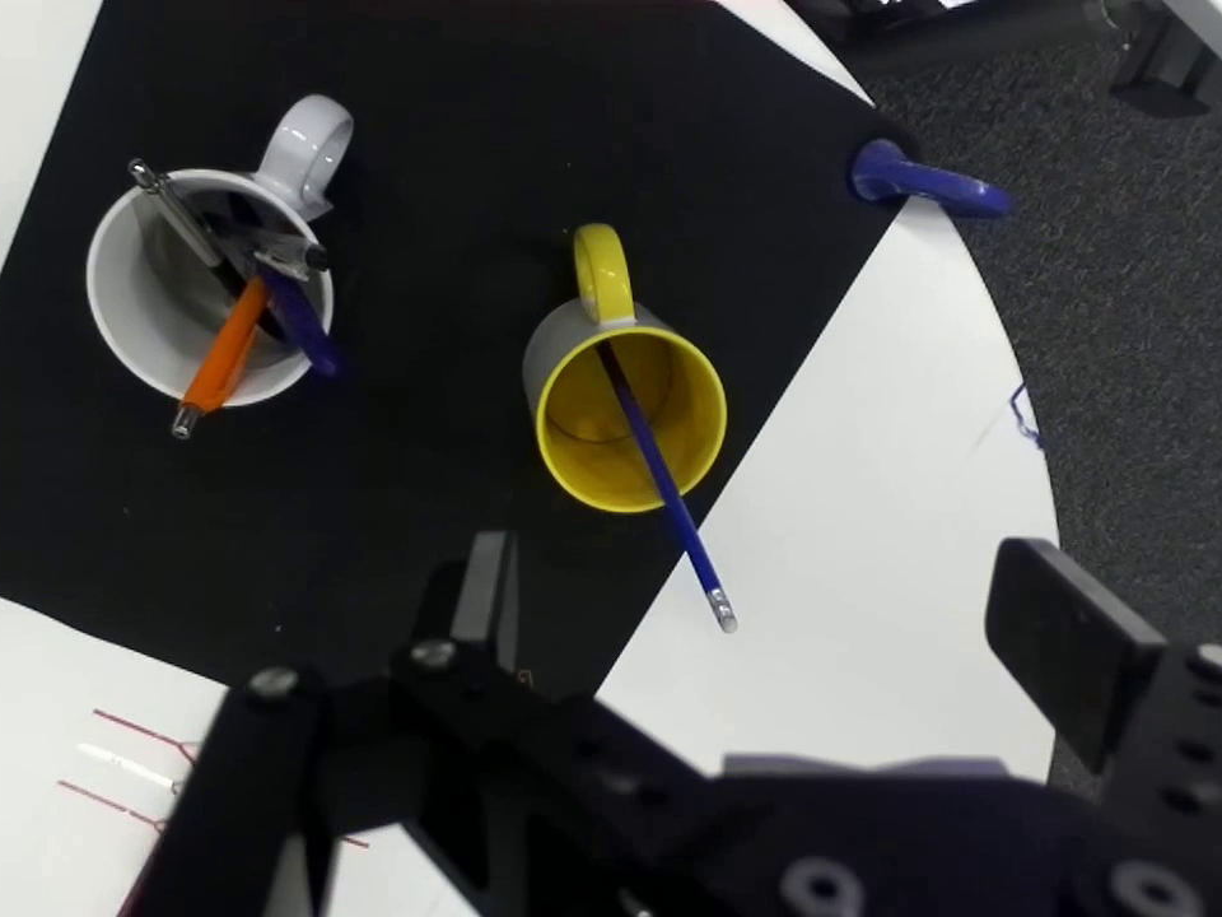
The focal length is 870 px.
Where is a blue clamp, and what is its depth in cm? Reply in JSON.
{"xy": [889, 176], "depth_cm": 42.8}
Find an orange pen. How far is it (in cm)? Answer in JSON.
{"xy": [215, 380], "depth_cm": 33.2}
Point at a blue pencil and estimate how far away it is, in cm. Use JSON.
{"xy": [623, 386], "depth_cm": 40.6}
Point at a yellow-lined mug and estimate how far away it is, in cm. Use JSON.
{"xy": [583, 434], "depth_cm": 45.9}
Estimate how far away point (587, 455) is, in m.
0.435
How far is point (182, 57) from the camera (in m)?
0.387
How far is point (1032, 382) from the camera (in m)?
1.318
